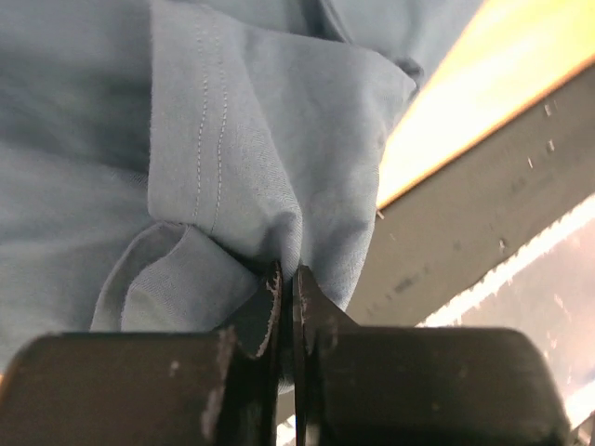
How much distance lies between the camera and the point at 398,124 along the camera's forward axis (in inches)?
7.08

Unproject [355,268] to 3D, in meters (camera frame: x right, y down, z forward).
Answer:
(0.026, 0.020, 0.169)

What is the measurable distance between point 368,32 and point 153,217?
117mm

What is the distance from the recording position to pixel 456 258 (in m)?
0.248

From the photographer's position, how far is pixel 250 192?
139 mm

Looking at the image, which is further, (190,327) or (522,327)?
(522,327)

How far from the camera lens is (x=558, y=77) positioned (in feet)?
0.697

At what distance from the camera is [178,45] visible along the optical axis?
0.124m

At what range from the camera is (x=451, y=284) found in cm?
25.9

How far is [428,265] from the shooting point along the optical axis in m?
0.239

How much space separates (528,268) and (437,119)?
0.588 feet

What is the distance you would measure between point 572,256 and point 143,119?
35.2 centimetres

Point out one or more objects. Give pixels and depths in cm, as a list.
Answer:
- cloth (233, 167): 13.7 cm

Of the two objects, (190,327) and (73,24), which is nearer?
(73,24)

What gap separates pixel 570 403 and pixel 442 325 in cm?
37.7

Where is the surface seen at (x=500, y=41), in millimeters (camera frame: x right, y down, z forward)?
(103, -94, 184)

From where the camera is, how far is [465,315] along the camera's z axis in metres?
0.285

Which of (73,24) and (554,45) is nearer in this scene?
(73,24)
